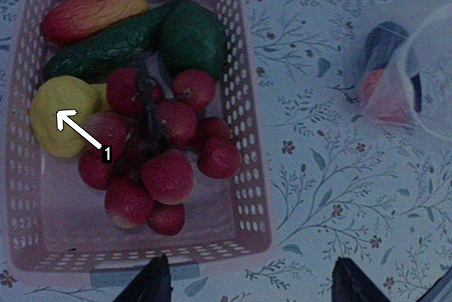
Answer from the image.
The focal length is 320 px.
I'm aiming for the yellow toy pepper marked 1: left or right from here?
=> left
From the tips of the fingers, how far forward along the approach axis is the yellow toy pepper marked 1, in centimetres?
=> 14.1
